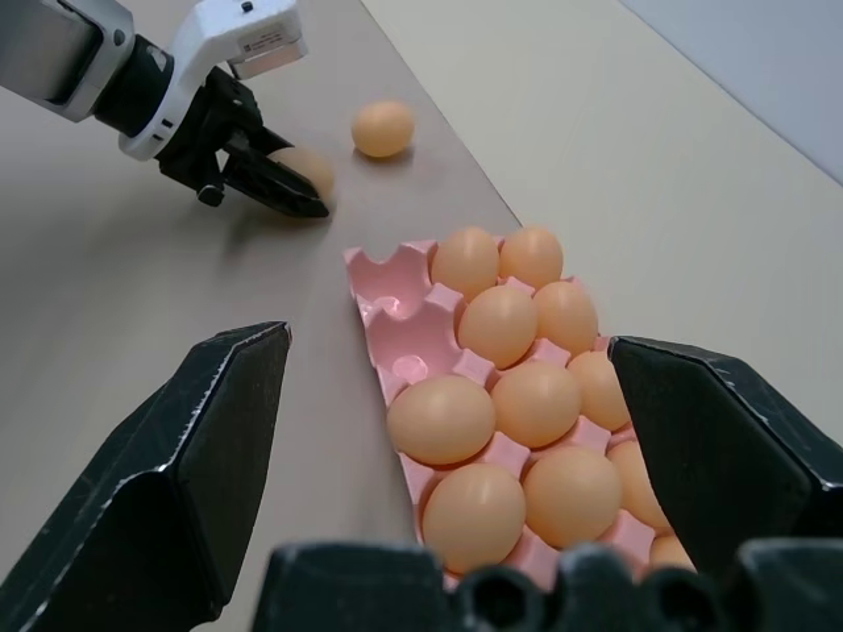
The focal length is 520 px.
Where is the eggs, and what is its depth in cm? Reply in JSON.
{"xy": [443, 419], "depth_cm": 21.1}
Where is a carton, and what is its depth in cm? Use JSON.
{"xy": [397, 331], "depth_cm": 28.2}
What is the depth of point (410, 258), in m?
0.303
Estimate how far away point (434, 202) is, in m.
0.392
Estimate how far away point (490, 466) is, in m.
0.207
